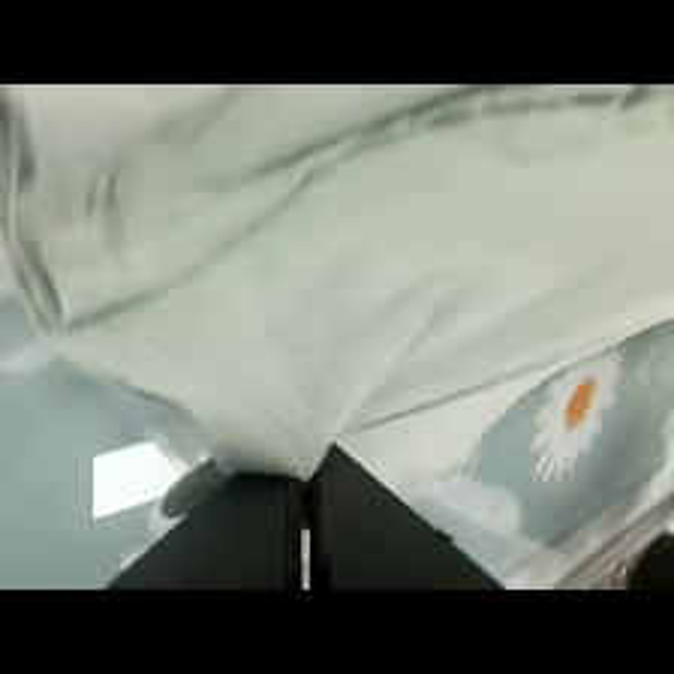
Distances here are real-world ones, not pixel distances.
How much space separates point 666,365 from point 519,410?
0.24m

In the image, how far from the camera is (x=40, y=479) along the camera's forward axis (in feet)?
0.78

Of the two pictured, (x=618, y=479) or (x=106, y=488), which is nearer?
(x=106, y=488)

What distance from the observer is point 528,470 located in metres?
0.50

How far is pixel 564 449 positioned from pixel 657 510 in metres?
0.29

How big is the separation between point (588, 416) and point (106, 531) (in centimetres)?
39.6

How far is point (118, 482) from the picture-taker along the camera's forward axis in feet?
0.86

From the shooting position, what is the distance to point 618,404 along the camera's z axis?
0.57 m

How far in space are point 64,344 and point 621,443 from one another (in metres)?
0.52

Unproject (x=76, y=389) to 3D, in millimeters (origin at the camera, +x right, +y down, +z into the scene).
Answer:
(-78, 13, 237)

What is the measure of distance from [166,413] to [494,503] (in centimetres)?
29.1

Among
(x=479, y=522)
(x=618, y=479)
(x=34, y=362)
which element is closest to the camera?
(x=34, y=362)

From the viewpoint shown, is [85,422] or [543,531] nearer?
[85,422]

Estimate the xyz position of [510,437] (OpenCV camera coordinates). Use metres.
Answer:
(0.126, 0.058, 0.467)

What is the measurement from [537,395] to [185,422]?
0.914 ft

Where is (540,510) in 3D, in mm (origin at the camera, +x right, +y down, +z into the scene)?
(169, 121, 539)

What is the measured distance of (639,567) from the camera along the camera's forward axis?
70.6 centimetres

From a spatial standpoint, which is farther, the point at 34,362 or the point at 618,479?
the point at 618,479

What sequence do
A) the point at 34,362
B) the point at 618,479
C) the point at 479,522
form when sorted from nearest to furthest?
the point at 34,362, the point at 479,522, the point at 618,479

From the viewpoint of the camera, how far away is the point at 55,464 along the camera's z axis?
9.42 inches

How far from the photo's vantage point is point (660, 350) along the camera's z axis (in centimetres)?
59.8

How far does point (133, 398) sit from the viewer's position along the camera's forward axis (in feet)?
0.83

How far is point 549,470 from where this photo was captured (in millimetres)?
527
